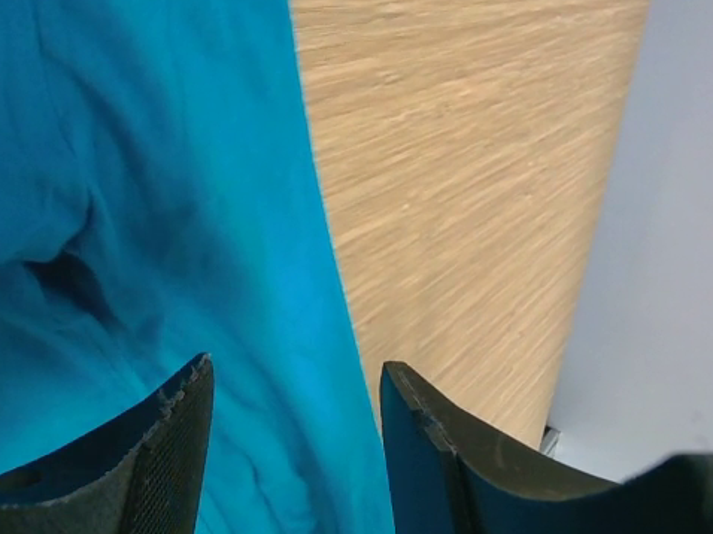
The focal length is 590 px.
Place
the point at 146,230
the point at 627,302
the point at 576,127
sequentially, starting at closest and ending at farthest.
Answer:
the point at 146,230
the point at 576,127
the point at 627,302

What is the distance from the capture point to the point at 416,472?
98 millimetres

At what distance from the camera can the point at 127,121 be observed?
0.401 ft

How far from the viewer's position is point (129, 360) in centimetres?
15.0

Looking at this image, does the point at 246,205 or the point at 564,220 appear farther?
the point at 564,220

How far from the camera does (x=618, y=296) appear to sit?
615mm

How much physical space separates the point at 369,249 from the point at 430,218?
0.160 ft

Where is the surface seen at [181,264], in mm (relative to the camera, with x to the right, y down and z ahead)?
(-46, -1, 150)

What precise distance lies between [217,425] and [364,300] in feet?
0.298

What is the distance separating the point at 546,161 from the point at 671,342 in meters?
0.319

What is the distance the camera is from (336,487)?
0.892 ft

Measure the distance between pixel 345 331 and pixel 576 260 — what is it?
1.187 feet

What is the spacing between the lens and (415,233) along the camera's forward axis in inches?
10.96

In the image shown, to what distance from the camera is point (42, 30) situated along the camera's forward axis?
0.357 ft

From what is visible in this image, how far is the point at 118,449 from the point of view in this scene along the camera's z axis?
0.081 meters

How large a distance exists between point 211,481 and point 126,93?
0.139m

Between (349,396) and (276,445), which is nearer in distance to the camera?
(276,445)

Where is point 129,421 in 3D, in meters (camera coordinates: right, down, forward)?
(-0.038, 0.026, 0.094)

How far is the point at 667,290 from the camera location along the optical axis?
0.585 m

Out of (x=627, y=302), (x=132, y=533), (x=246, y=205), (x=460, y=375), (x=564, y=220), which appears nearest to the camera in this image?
(x=132, y=533)

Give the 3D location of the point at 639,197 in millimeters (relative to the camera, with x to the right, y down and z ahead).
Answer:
(262, -64, 565)

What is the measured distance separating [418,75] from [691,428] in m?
0.563

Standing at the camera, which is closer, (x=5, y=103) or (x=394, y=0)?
(x=5, y=103)
